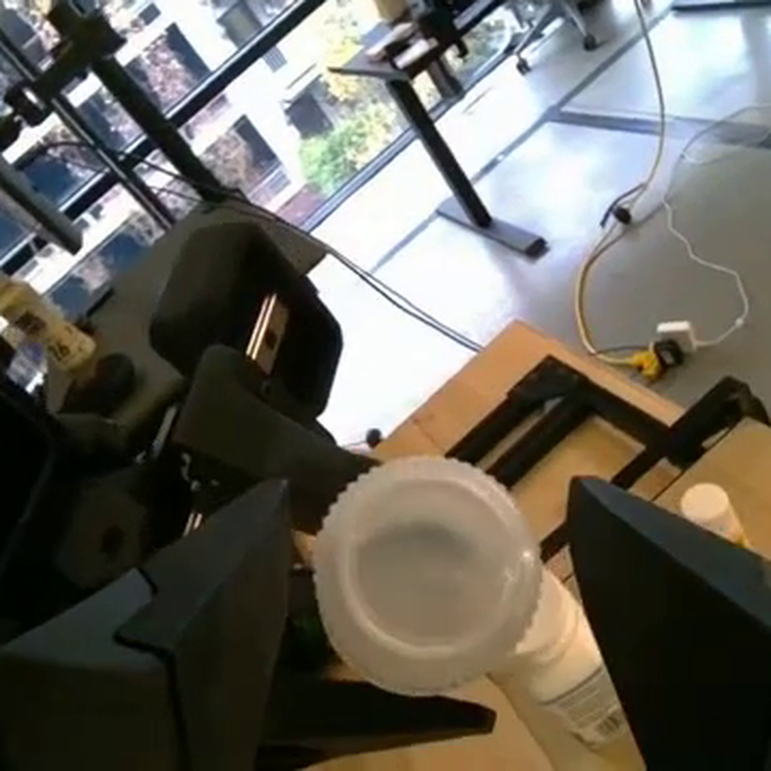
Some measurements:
TCP delta to the ribbed white cap:
left 0.4 centimetres, down 0.4 centimetres and back 1.3 centimetres
